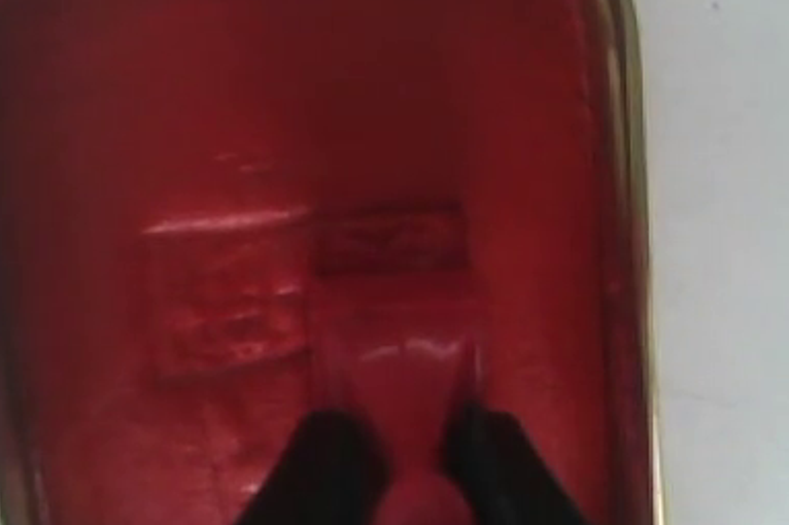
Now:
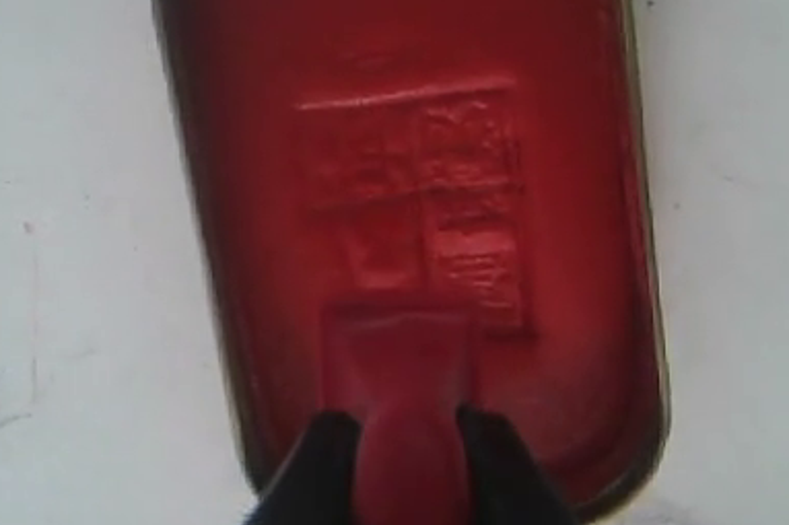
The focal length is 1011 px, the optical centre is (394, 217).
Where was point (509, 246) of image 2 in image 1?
out of view
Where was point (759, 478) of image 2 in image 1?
out of view
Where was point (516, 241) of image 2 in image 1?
out of view
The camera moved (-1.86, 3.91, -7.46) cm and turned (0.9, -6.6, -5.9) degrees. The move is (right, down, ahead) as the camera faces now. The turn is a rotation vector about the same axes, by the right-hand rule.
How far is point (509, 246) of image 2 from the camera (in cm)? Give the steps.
Same point in image 1: out of view, so can't triangulate
Estimated depth: about 20.1 cm
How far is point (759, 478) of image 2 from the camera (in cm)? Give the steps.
Same point in image 1: out of view, so can't triangulate
Estimated depth: about 21.6 cm
